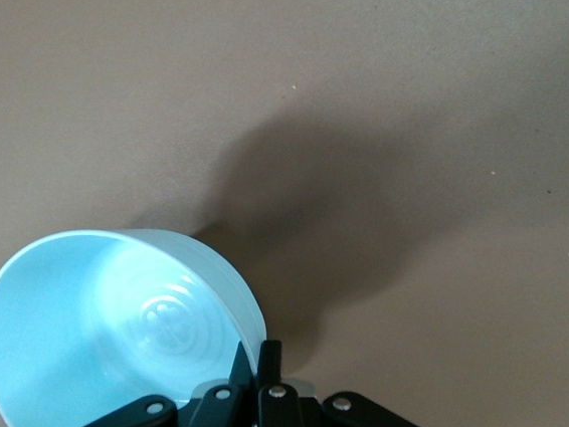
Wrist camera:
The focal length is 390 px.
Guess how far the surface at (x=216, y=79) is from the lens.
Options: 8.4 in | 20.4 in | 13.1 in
8.4 in
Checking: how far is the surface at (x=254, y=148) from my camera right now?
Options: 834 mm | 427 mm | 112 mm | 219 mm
219 mm
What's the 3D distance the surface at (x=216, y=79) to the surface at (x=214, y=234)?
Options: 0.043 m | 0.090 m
0.090 m
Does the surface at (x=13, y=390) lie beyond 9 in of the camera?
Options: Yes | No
No
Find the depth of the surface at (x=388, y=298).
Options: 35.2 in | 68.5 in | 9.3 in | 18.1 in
9.3 in
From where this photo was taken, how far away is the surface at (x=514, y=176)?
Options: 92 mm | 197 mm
197 mm
